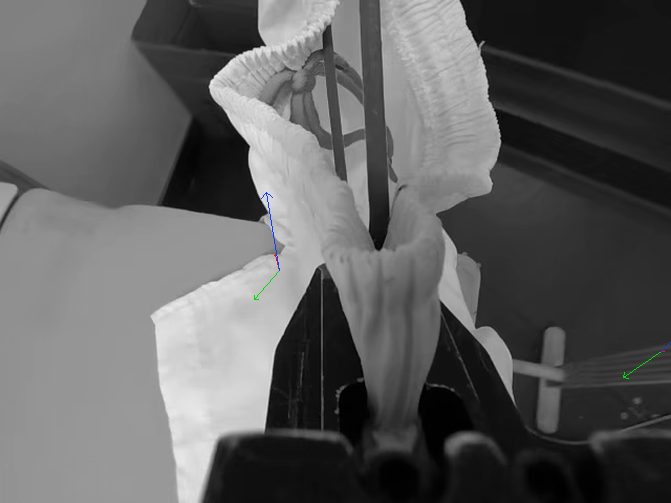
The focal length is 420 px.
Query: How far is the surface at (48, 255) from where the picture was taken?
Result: Around 380 millimetres
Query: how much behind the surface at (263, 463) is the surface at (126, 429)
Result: Around 260 millimetres
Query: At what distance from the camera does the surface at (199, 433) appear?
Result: Around 294 millimetres
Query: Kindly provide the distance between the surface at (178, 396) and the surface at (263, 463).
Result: Around 291 millimetres
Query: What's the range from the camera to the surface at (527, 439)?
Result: Around 60 millimetres
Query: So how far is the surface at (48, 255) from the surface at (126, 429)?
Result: Around 184 millimetres
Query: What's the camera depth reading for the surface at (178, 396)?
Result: Around 306 millimetres
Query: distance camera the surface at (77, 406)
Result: Around 322 millimetres
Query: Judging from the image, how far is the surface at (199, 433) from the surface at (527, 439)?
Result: Around 283 millimetres
